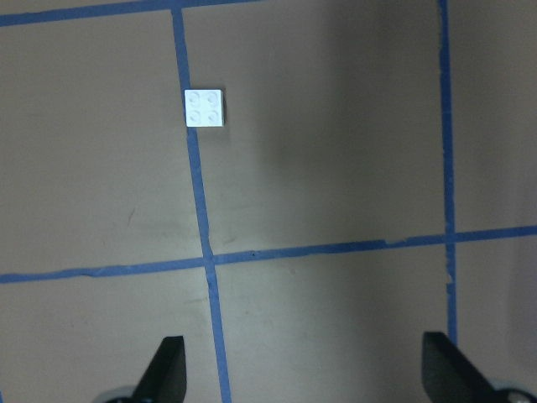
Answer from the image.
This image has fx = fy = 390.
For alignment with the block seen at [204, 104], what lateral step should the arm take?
Left 2.9 in.
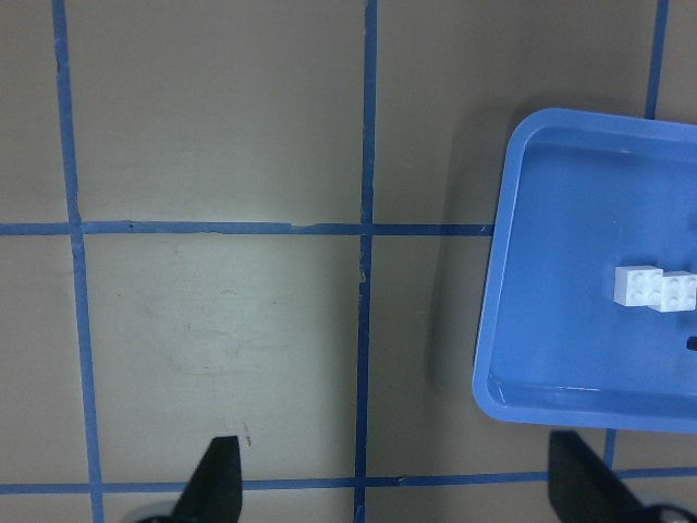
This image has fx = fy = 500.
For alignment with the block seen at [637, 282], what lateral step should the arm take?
Right 9.1 in.
